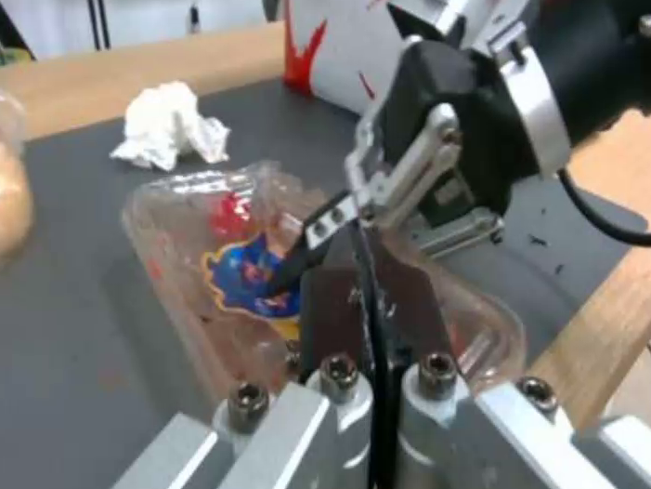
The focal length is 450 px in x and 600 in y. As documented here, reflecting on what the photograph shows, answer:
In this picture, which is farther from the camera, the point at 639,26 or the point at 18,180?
the point at 18,180

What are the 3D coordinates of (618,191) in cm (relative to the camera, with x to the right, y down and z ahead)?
(23.1, -3.1, 36.0)

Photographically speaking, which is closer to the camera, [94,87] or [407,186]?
[407,186]

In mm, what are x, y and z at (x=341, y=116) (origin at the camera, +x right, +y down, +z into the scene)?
(16, -96, 459)

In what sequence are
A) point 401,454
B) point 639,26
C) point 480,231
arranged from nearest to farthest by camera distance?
point 401,454
point 639,26
point 480,231

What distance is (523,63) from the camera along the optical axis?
17.3 cm

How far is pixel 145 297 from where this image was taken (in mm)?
251

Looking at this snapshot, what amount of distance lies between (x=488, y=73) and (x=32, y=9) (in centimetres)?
279.8

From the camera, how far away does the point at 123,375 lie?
0.210m

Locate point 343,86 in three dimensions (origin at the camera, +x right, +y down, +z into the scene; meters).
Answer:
(0.017, -0.111, 0.429)

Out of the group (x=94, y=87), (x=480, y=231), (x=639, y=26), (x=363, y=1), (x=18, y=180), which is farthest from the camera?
(x=94, y=87)

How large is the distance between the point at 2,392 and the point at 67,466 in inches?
2.09

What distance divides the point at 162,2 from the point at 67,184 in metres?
2.811

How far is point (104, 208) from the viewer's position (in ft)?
1.056

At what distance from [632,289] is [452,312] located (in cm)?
11.1

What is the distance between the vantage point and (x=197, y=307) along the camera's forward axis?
24.0 centimetres

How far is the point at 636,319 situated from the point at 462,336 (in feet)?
0.320

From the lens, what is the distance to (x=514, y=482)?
0.233 feet

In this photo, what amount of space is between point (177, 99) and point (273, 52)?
30.1cm

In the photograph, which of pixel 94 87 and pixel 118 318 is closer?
pixel 118 318

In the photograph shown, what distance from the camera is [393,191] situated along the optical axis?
0.185 m

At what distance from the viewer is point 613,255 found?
294 millimetres

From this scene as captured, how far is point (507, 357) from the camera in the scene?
0.230m
